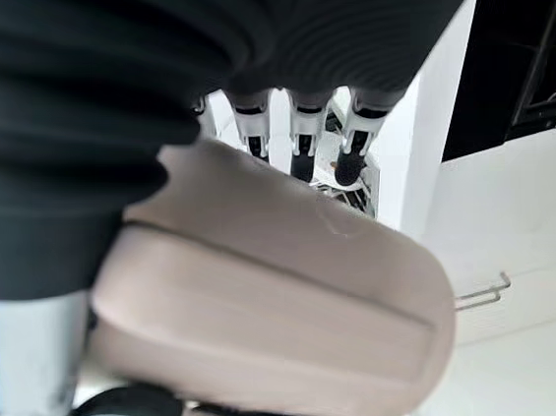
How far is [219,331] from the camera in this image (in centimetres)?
7.4

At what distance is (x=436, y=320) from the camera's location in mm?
103

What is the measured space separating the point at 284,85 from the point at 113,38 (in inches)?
1.89

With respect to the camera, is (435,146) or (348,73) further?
(435,146)

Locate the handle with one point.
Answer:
(496, 292)

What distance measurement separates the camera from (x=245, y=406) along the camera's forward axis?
3.57 inches

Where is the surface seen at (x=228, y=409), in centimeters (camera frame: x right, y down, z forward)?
(-1.5, 6.1, 8.9)

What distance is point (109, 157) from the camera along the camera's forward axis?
0.175ft

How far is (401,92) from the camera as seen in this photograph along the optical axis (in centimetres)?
11.0

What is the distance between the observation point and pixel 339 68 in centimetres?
7.8

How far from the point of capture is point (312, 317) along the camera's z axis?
3.29 inches

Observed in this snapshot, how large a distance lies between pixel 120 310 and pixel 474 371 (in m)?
1.082

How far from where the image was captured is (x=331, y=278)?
8.8 centimetres

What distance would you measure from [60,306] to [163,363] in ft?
0.094

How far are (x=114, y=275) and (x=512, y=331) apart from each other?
1.158 metres

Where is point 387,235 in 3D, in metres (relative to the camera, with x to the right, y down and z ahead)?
(0.038, 0.010, 0.110)

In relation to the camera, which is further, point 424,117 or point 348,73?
point 424,117

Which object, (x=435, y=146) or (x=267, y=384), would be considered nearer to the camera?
(x=267, y=384)
